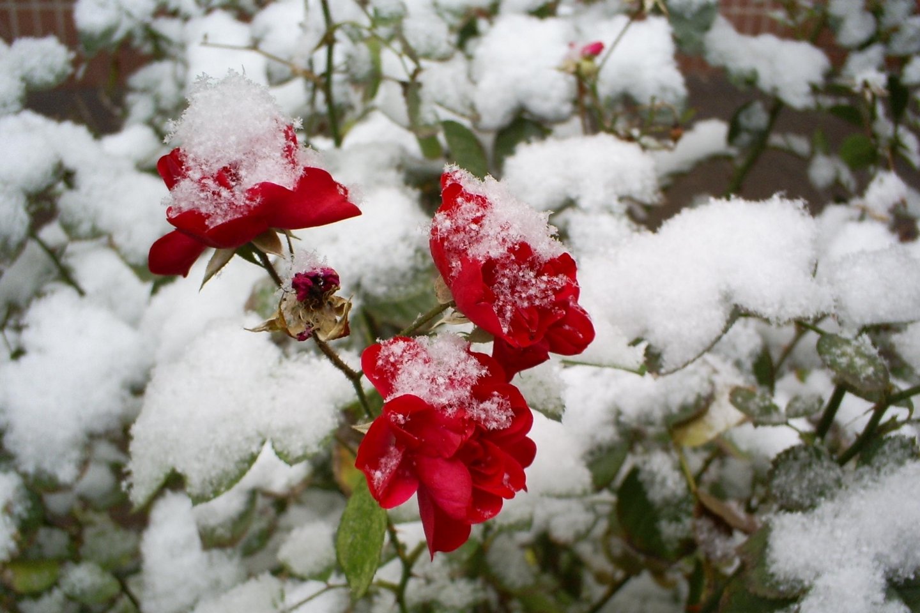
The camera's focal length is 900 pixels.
Input: At what distance from the camera does the green leaf at (x=361, y=539) appear? Reply in plain English.
Output: Approximately 257 millimeters.
Input: At what distance from the camera does the point at (x=685, y=408) appear? Reply in plain English.
Output: Approximately 330 millimeters.
Input: At what distance from the camera does the point at (x=241, y=449) appear? Reply in plain English.
Output: Approximately 279 millimeters.
Input: At what distance from the camera does the point at (x=673, y=516) appear? Reply in plain English.
Output: Approximately 347 millimeters.
